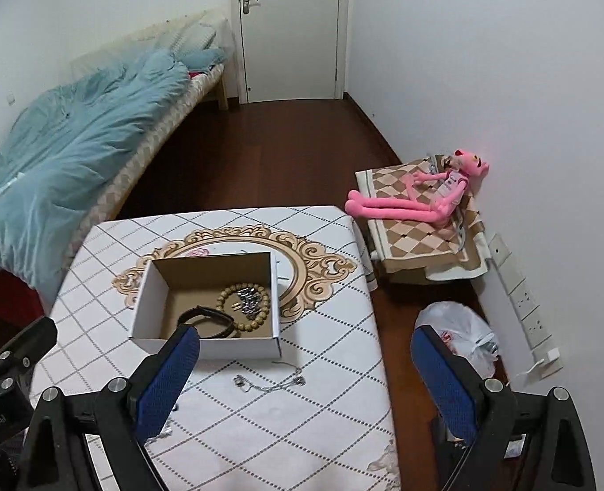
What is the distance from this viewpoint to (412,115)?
112.5 cm

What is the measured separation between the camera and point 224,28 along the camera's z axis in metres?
1.577

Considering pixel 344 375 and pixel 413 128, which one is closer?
pixel 344 375

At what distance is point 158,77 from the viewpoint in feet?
3.437

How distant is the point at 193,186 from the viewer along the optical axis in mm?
1356

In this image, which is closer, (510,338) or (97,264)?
(97,264)

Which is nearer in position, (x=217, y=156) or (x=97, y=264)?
(x=97, y=264)

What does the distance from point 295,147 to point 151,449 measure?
1637mm

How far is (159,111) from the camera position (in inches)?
33.86

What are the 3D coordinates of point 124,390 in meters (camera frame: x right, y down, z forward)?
(-0.054, 0.044, 0.061)

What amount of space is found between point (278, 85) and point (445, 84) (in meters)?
1.740

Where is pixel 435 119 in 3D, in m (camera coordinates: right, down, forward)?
(0.539, -0.515, 0.930)

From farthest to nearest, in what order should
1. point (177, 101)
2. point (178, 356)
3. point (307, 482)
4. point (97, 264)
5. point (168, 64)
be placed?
point (168, 64), point (177, 101), point (97, 264), point (307, 482), point (178, 356)

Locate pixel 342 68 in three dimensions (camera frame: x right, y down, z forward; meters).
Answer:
(0.350, -1.568, 2.038)

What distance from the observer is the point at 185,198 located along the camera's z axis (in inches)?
50.50

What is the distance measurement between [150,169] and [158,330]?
1.516 m

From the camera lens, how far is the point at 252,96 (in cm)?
218.7

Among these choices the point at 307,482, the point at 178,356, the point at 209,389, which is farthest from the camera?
the point at 209,389

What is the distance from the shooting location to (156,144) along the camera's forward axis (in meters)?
0.853

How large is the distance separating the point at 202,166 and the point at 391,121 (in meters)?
1.121

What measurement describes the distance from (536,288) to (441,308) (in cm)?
31.0

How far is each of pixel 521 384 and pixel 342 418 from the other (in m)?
0.653

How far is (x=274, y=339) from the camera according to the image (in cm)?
27.7
